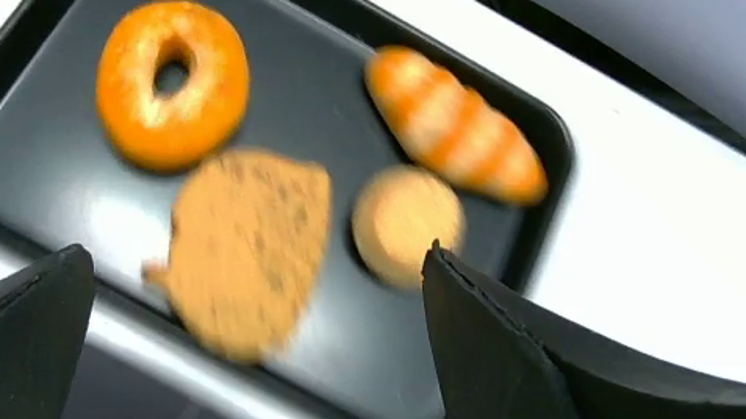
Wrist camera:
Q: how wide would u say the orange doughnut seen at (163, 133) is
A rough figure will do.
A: 8 centimeters
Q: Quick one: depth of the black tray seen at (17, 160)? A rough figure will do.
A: 35 centimeters
